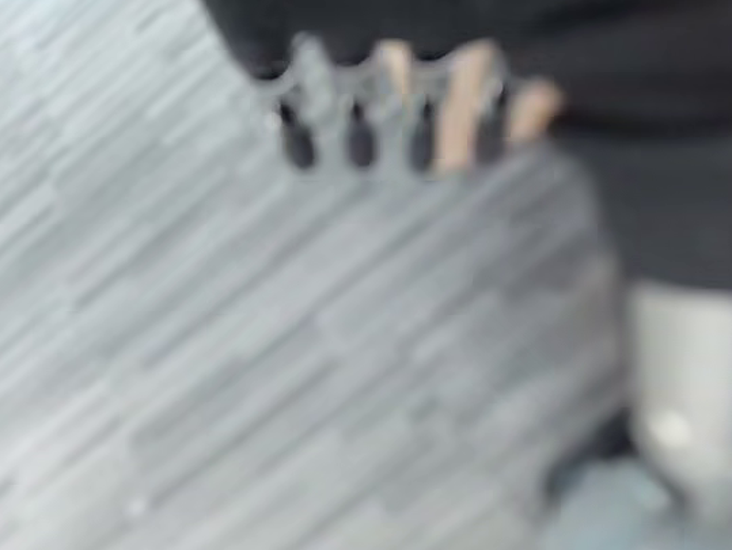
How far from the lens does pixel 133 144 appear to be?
0.771 m

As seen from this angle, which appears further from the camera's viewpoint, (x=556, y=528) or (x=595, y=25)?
(x=556, y=528)

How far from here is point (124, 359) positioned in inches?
23.86

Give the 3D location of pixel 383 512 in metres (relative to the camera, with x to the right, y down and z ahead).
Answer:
(0.019, 0.250, 0.425)

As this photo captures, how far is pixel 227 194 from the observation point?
0.661 meters

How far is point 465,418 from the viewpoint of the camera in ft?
1.413

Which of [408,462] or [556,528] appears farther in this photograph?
[408,462]

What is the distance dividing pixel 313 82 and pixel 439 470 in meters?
0.590

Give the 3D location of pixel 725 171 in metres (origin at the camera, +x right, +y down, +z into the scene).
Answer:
(0.060, -0.017, 0.069)

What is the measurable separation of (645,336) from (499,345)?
31.7 cm

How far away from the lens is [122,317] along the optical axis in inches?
24.97

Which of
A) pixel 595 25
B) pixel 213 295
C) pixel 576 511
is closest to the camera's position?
pixel 595 25

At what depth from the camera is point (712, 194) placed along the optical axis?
0.241 feet

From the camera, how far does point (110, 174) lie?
761 mm

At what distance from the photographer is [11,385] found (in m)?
0.650

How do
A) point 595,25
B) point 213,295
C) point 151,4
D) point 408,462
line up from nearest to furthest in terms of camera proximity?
point 595,25 < point 408,462 < point 213,295 < point 151,4

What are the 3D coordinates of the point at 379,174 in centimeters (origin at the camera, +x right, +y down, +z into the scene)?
(2.0, -13.5, 58.7)

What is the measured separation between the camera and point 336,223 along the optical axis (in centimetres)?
57.8

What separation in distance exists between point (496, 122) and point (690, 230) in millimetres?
58

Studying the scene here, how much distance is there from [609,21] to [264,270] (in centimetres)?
55.3

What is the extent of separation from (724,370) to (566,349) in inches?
12.41

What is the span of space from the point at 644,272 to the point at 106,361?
679 millimetres

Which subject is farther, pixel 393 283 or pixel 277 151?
pixel 277 151
